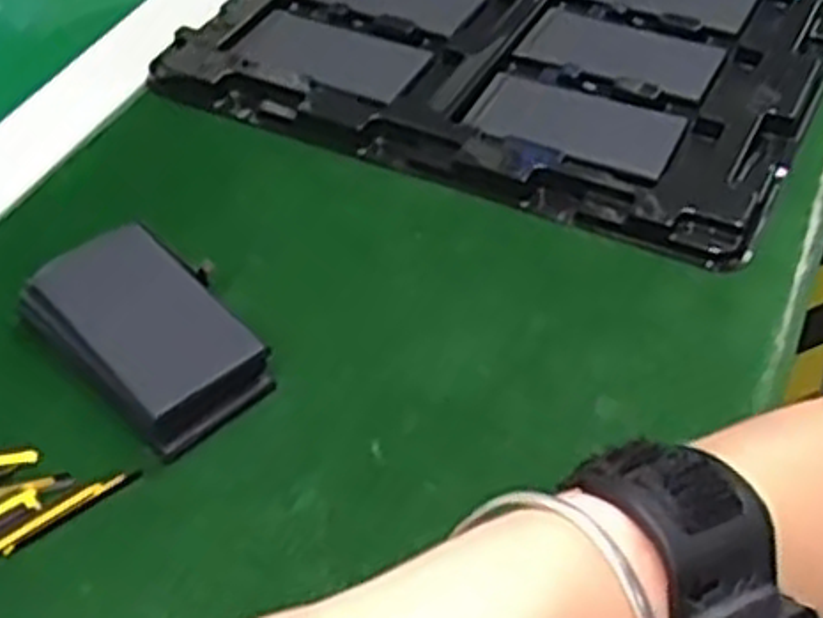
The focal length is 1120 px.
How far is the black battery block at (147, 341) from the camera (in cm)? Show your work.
Edge pixels: (68, 250), (232, 417)
Physical span: about 8.0 cm
Span in pixels = sqrt((232 - 68)^2 + (417 - 250)^2) = 234 px
Distance from the camera = focal length * physical span / span in pixels = 1120 * 8.0 / 234 = 38.3 cm
